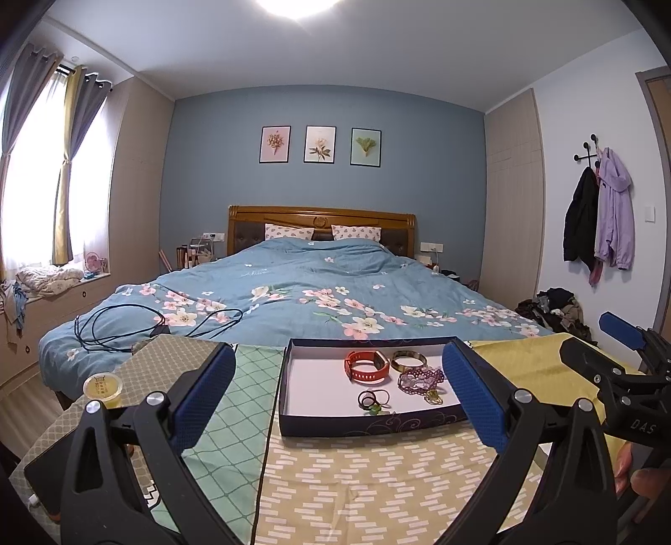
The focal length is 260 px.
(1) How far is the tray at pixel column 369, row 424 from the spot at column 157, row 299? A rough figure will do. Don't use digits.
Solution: Three feet.
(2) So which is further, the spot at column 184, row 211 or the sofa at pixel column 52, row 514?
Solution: Not found.
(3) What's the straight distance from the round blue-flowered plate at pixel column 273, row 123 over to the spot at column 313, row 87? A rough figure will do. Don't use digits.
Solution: No round blue-flowered plate in view.
